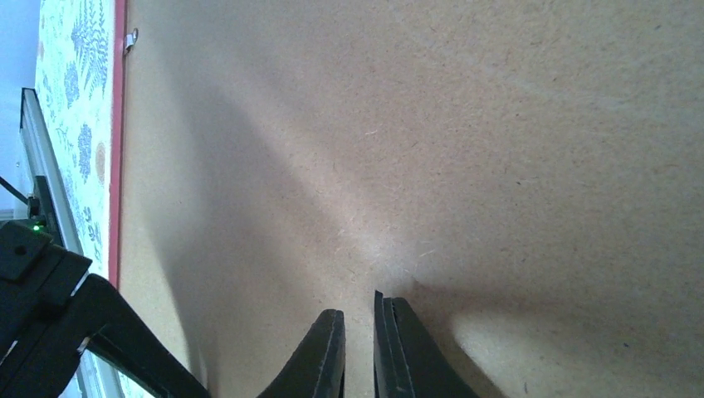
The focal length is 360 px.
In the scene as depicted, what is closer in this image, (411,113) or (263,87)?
(411,113)

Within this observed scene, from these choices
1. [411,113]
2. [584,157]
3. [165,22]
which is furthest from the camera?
[165,22]

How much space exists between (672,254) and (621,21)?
47 millimetres

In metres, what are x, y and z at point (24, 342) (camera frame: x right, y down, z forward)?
(-0.111, 0.047, 0.119)

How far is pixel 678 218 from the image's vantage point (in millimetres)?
66

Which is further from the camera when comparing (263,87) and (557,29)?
(263,87)

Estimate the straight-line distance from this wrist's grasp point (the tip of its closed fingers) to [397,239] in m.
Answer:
0.028

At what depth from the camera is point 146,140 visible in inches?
9.35

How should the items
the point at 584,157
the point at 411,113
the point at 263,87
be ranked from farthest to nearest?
1. the point at 263,87
2. the point at 411,113
3. the point at 584,157

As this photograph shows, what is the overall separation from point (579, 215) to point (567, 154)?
14 mm

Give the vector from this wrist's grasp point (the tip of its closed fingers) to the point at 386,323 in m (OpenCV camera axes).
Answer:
(0.005, -0.008, -0.018)

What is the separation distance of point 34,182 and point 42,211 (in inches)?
2.27

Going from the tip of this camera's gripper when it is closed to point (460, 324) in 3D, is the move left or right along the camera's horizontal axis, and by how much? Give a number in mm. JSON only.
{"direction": "right", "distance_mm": 27}

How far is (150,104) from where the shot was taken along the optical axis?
231 millimetres

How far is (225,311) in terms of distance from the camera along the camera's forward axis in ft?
0.577

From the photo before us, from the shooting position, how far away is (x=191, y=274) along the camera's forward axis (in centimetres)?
20.0

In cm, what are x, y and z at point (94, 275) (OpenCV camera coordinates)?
(-10.4, 2.9, 14.1)

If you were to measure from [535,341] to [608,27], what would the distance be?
0.230ft

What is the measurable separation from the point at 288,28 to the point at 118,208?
0.749 ft

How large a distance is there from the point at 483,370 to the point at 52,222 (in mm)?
526

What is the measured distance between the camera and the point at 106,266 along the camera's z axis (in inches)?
11.61

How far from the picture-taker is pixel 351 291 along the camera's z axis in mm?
119

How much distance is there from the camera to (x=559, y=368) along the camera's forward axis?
81 mm

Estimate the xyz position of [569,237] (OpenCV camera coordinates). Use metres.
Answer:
(0.048, 0.008, 0.078)

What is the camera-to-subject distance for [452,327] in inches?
3.80

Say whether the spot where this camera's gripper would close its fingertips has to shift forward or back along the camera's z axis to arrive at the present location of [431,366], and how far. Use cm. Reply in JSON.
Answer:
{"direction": "back", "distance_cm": 3.7}

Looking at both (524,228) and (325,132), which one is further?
(325,132)
